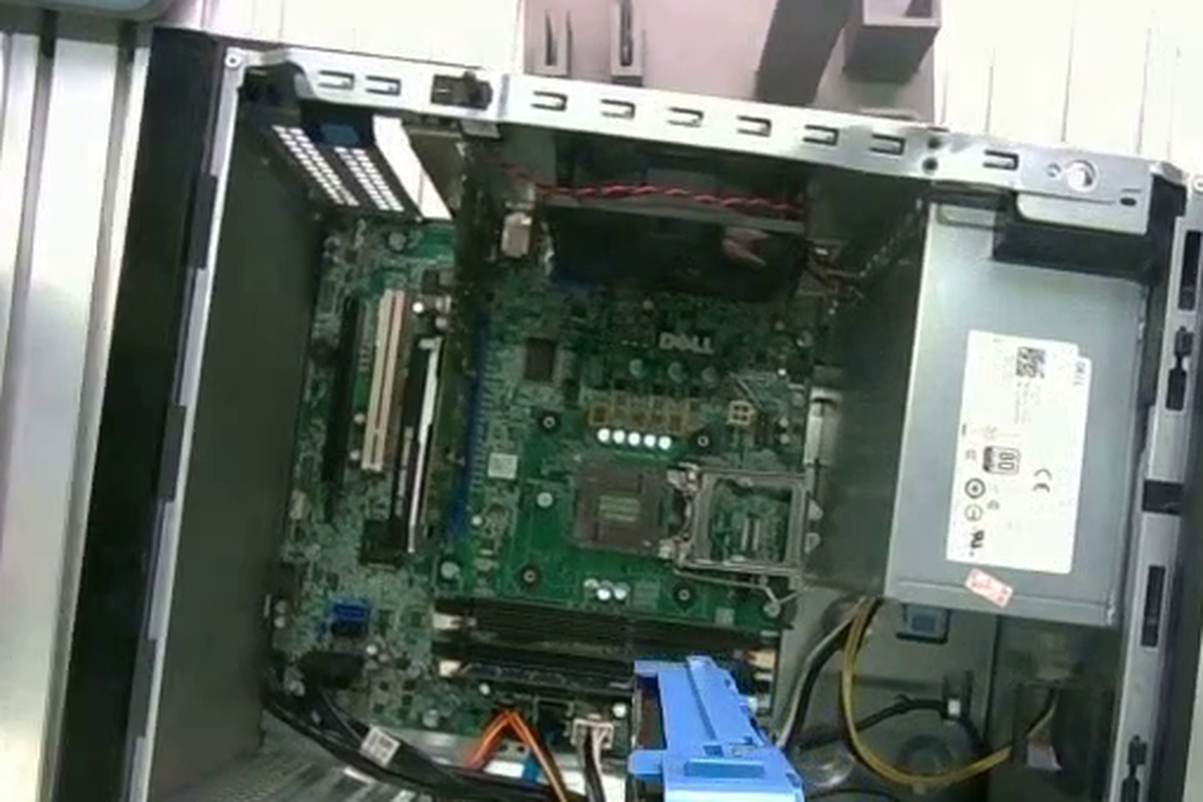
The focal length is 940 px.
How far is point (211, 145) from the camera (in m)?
0.300
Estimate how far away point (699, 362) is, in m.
0.454
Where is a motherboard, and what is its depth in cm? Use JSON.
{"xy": [550, 489], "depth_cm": 45.2}
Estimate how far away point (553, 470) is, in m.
0.453
